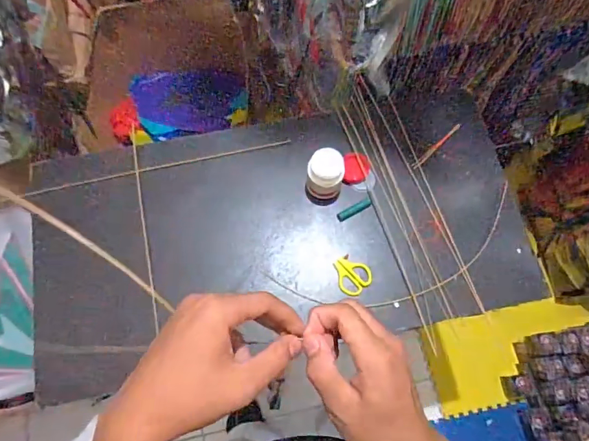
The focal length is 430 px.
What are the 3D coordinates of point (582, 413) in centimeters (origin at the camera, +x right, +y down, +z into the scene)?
(75.3, 50.5, 112.0)

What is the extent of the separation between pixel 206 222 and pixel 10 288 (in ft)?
1.808

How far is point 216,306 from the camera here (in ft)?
0.994

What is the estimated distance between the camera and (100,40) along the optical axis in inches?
48.70

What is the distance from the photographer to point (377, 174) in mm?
733

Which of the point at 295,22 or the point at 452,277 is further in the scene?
the point at 295,22

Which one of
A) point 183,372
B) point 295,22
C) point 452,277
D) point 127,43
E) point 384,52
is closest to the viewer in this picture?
point 183,372

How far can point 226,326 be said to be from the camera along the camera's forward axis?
298 mm

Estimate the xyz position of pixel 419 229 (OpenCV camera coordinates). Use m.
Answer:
(0.208, 0.014, 0.711)

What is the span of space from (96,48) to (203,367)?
4.039 ft

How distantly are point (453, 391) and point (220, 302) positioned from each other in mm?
1260

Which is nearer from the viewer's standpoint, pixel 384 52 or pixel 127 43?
pixel 384 52

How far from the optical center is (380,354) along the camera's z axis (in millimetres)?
320

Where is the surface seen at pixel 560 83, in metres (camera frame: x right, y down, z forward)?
(0.639, -0.329, 1.028)

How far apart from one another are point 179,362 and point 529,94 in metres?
1.137

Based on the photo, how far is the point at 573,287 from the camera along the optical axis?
1346mm

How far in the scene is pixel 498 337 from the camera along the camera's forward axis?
1340 millimetres

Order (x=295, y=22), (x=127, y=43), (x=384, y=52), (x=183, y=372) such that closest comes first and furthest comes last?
(x=183, y=372) < (x=384, y=52) < (x=295, y=22) < (x=127, y=43)

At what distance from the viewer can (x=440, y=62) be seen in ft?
2.946

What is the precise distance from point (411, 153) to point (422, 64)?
0.819 ft

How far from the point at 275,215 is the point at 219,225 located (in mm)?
95

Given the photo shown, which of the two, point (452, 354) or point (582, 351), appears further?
point (452, 354)

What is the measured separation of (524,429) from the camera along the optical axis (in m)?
1.215
